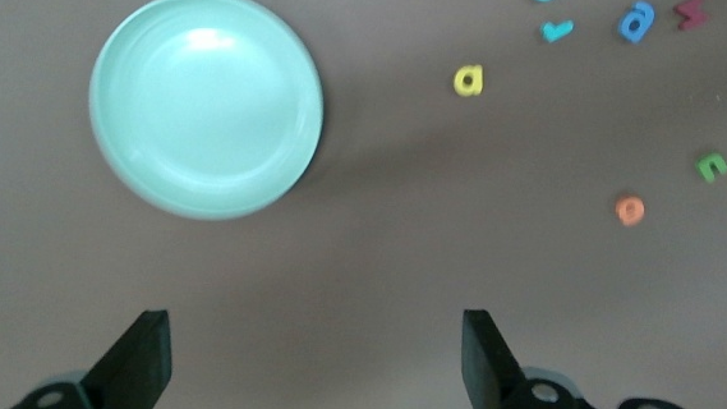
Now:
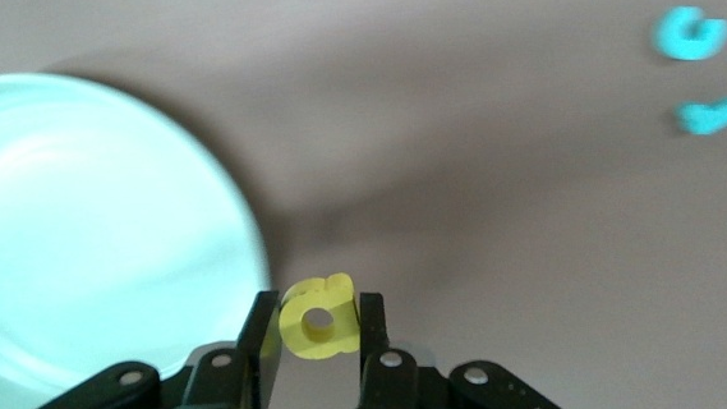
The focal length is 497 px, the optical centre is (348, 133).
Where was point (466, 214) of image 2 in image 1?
[428, 81]
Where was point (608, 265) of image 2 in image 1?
[504, 113]
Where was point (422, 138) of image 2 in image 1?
[406, 37]
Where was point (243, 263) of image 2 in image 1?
[308, 101]
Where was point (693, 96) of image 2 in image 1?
[546, 19]
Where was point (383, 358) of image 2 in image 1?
on the gripper
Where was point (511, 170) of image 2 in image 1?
[453, 57]
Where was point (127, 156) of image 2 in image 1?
[246, 40]
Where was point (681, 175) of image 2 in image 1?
[541, 63]
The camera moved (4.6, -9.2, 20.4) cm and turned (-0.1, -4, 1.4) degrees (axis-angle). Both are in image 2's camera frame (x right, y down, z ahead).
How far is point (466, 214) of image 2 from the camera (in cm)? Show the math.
Match in image 1: (428, 81)
Lens distortion: small
Corrected for the turn = (428, 81) rotated by (0.1, 4, -1.4) degrees = (463, 77)
Disparity in y = 77 − 214 = -137 px
Pixels from centre = 77 − 133 = -56 px
Depth = (focal length × move down − pixels from centre × move ahead) ÷ disparity = (497 × (-9.2) − (-56) × 20.4) ÷ (-137) = (-4572.4 − (-1142.4)) ÷ (-137) = -3430 ÷ (-137) = 25.0 cm
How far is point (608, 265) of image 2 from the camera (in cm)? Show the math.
Match in image 1: (504, 113)
Lens distortion: small
Corrected for the turn = (504, 113) rotated by (0.1, 4, -1.4) degrees = (542, 107)
Disparity in y = 107 − 265 = -158 px
Pixels from centre = 107 − 133 = -26 px
Depth = (focal length × move down − pixels from centre × move ahead) ÷ disparity = (497 × (-9.2) − (-26) × 20.4) ÷ (-158) = (-4572.4 − (-530.4)) ÷ (-158) = -4042 ÷ (-158) = 25.6 cm
